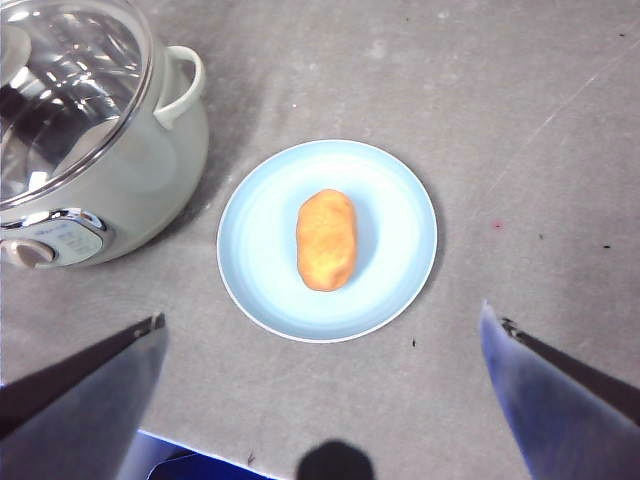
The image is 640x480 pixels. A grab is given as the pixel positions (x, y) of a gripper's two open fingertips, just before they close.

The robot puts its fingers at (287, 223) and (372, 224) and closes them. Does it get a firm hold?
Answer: Yes

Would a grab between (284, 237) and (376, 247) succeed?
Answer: Yes

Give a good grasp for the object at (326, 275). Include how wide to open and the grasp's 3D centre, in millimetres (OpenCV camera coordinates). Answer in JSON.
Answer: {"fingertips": [[288, 246], [370, 240]], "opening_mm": 73, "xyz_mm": [1, 4, 397]}

